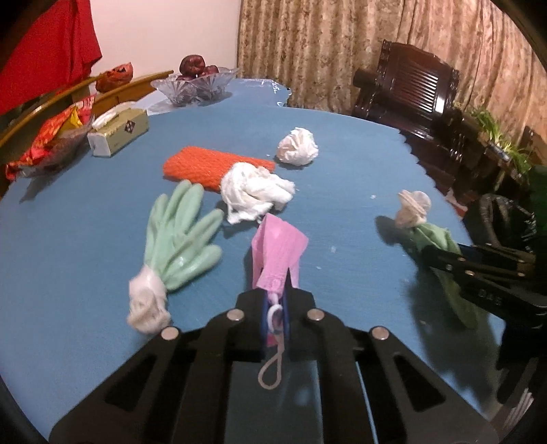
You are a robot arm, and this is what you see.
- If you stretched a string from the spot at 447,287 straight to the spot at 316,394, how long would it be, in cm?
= 14.7
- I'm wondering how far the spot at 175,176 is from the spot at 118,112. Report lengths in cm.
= 26.2
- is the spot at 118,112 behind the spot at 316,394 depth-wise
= Yes
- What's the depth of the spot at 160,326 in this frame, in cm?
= 11.1
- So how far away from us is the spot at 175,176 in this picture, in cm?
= 23.7
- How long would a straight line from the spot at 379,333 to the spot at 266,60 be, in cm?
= 253.0
